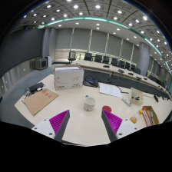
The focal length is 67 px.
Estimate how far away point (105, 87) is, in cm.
86.1
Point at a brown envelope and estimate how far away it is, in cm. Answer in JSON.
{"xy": [41, 100], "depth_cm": 52.0}
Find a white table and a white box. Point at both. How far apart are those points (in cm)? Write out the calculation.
White table: at (81, 123), depth ~ 41.3 cm
White box: at (68, 77), depth ~ 66.4 cm
Offset across the image ~ 37.4 cm
Depth offset = 66.4 - 41.3 = 25.1 cm
Distance = sqrt(offset across the image**2 + depth offset**2) = sqrt(37.4**2 + 25.1**2) = 45.0 cm
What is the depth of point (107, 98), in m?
0.687
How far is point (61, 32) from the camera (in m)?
3.712
